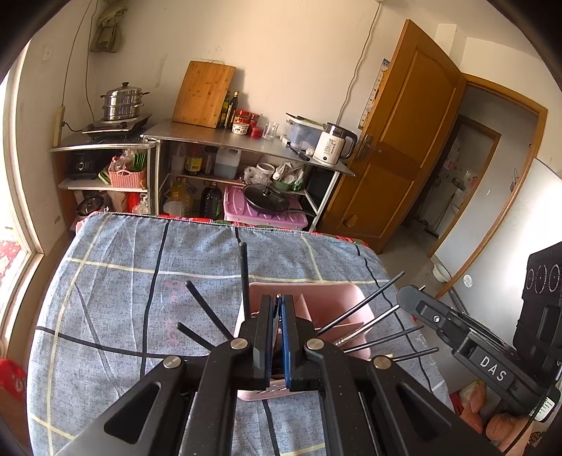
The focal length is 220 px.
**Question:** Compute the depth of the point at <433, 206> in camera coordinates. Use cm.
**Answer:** 289.5cm

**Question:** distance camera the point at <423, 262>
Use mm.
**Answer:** 2279mm

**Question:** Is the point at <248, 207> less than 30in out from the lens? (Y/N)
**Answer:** N

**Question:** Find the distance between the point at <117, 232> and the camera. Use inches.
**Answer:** 14.2in

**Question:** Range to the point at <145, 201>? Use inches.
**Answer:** 44.0in

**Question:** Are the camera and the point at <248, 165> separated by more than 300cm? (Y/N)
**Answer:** N

